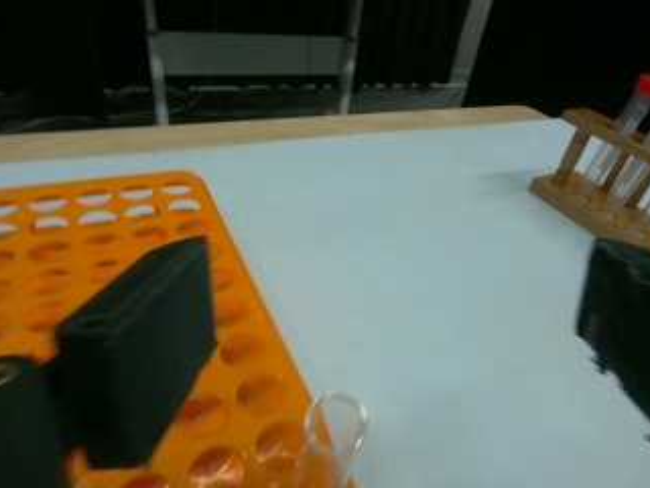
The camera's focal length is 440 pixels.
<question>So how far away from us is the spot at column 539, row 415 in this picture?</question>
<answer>Roughly 9.0in.</answer>
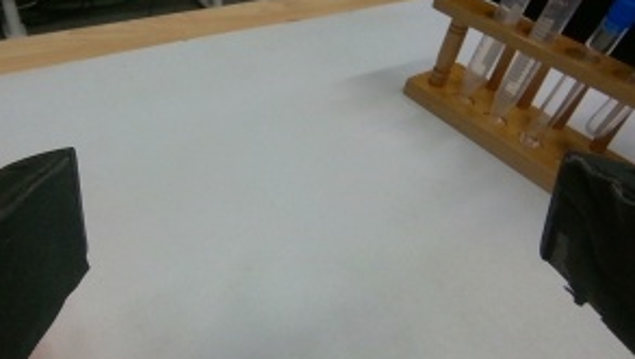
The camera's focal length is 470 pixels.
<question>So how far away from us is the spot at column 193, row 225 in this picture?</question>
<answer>Roughly 10.3in.</answer>
